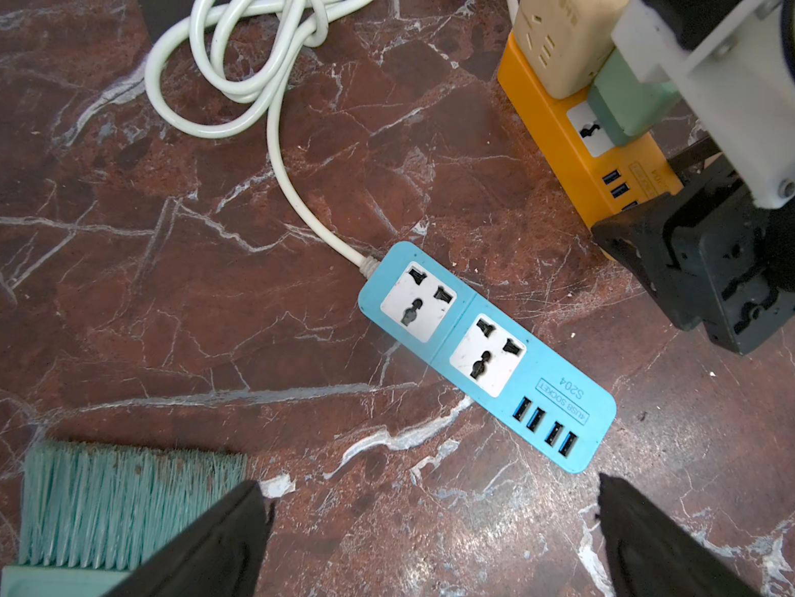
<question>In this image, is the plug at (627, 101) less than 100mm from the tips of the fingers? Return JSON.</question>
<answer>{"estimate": false}</answer>
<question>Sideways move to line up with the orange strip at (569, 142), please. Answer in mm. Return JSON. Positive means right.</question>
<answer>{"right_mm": 88}</answer>
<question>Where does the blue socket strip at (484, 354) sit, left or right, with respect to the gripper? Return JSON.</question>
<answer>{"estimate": "right"}</answer>
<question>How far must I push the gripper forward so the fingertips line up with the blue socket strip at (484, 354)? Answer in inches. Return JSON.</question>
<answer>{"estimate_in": 4.0}</answer>
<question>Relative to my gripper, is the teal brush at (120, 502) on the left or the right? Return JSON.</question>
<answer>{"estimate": "left"}</answer>
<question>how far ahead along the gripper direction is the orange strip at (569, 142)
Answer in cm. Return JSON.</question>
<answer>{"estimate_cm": 17.6}</answer>
